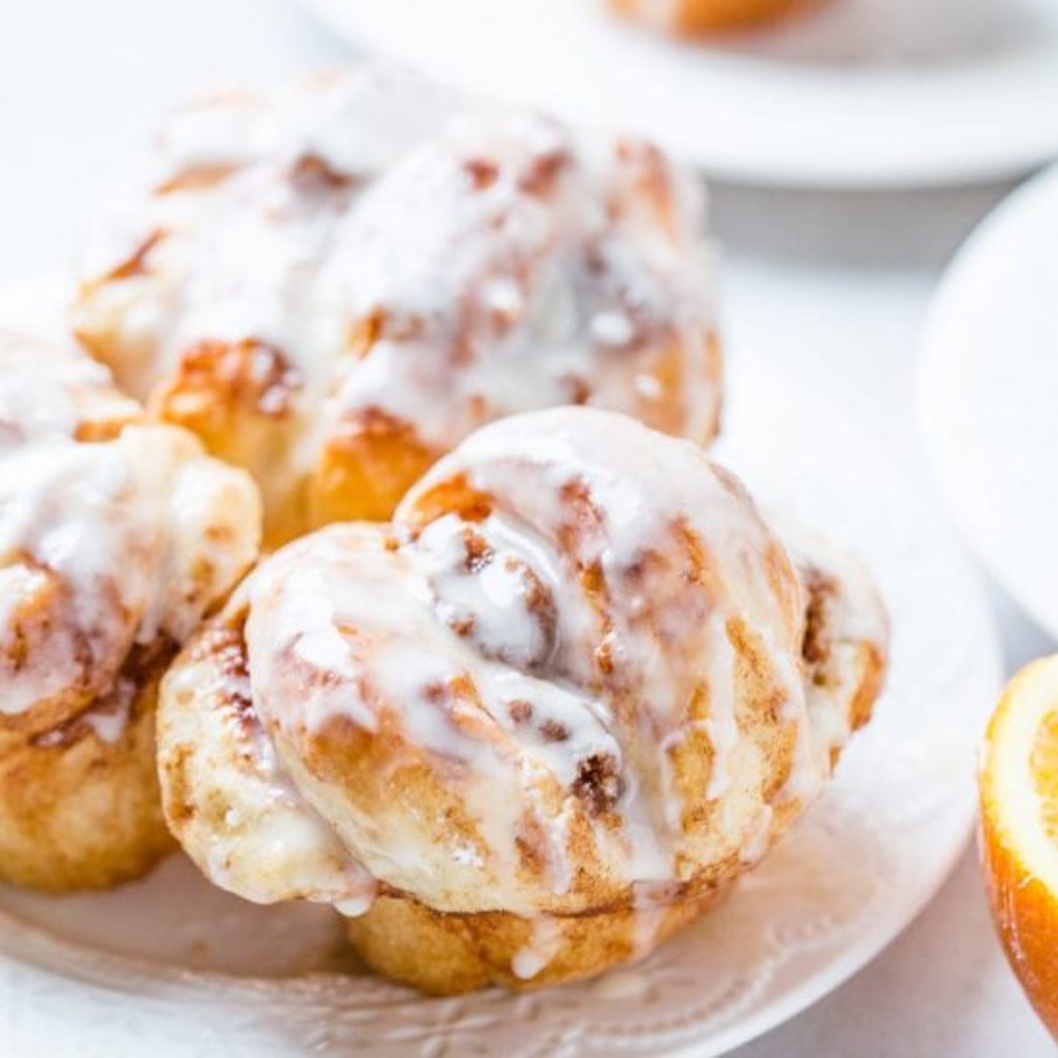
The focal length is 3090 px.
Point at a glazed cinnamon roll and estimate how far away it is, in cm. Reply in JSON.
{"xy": [518, 708], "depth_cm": 35.9}
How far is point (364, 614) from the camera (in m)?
0.361
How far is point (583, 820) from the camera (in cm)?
35.4
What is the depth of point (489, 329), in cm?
41.5
